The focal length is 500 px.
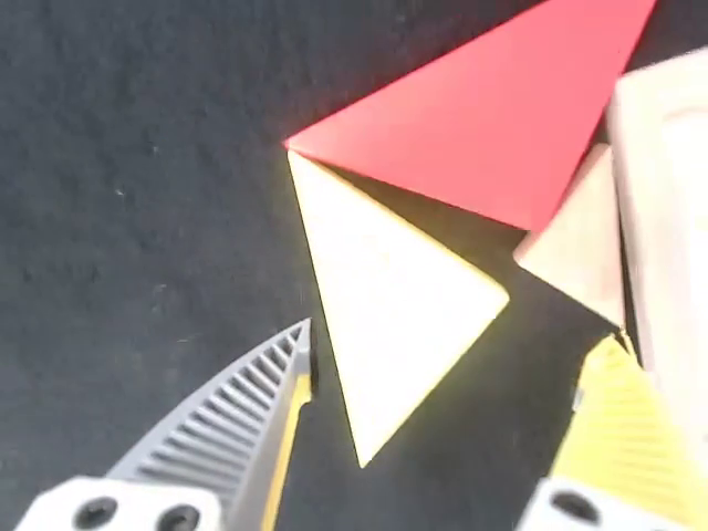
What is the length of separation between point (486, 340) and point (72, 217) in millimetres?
117

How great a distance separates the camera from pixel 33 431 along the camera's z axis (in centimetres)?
16.3

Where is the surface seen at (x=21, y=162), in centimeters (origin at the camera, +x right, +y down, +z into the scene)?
(-8.5, -2.6, 13.4)

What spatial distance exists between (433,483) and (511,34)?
0.130 m

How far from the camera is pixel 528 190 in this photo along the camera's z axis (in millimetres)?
123

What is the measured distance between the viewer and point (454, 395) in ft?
0.481

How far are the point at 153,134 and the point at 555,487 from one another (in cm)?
11.5

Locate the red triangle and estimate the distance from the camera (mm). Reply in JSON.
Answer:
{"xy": [498, 122], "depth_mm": 121}

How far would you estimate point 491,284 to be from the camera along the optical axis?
12.7 centimetres

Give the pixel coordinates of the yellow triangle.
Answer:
(387, 321)

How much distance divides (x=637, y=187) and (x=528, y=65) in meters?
0.042

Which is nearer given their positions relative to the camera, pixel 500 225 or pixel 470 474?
pixel 500 225

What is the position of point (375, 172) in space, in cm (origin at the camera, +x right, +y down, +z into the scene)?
(0.8, -2.2, 12.6)

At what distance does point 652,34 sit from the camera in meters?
0.117

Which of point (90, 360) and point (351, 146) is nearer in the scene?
point (351, 146)

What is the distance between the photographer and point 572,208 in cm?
12.6

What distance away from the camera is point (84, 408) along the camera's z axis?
15.8 centimetres

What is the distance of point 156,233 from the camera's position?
13.6cm
